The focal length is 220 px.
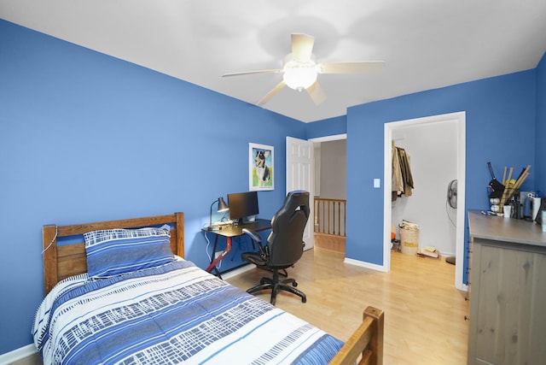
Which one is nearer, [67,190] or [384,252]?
[67,190]

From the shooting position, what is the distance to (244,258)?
2.55 metres

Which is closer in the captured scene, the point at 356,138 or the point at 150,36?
the point at 150,36

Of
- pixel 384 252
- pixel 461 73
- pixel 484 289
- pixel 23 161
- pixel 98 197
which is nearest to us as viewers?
pixel 484 289

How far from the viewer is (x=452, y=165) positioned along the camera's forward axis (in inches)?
148

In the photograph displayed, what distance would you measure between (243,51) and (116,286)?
7.10 feet

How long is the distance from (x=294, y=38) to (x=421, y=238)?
13.9 ft

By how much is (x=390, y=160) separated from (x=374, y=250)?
139 cm

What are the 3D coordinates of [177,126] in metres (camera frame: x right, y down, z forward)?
(-1.13, -0.65, 2.55)

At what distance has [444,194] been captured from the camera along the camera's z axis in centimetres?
385

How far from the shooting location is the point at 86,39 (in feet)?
5.96

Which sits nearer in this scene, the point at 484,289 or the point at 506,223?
the point at 484,289

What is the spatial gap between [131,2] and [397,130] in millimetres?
4355

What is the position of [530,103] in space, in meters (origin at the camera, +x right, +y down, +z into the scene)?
(2.73, -0.84, 2.30)

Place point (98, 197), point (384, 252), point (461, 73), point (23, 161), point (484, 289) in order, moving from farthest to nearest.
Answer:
point (384, 252) > point (461, 73) > point (98, 197) > point (23, 161) > point (484, 289)

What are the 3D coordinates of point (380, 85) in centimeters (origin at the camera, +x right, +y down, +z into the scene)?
(134, -121, 270)

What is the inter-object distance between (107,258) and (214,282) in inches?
36.9

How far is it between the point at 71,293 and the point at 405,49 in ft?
10.8

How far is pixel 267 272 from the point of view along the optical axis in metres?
3.31

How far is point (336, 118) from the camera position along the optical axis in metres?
3.98

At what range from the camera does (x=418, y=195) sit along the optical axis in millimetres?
4129

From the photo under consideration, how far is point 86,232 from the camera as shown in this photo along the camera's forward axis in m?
1.88

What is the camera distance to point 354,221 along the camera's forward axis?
3523mm
